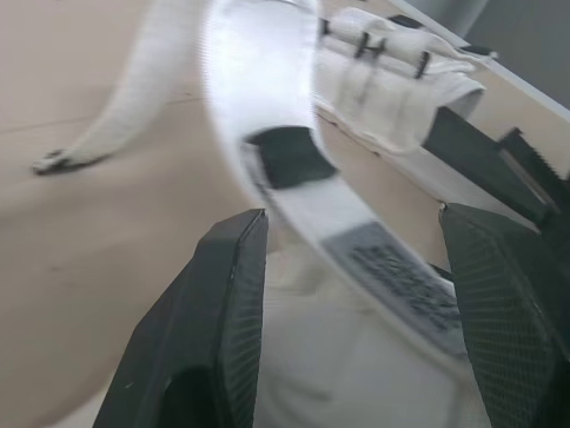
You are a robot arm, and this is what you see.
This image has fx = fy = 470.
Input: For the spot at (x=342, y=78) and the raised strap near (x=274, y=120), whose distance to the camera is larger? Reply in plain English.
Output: Comparing the spot at (x=342, y=78) with the raised strap near (x=274, y=120), the object at greater depth is the spot at (x=342, y=78).
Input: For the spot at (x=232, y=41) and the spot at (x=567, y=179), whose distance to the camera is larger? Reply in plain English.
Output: Comparing the spot at (x=232, y=41) with the spot at (x=567, y=179), the object at greater depth is the spot at (x=567, y=179).
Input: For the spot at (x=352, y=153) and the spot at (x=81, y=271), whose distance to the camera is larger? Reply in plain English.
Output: Comparing the spot at (x=352, y=153) with the spot at (x=81, y=271), the object at greater depth is the spot at (x=352, y=153).
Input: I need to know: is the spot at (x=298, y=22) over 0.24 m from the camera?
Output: No.
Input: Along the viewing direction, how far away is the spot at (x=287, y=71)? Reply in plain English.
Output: The depth of the spot at (x=287, y=71) is 0.141 m.
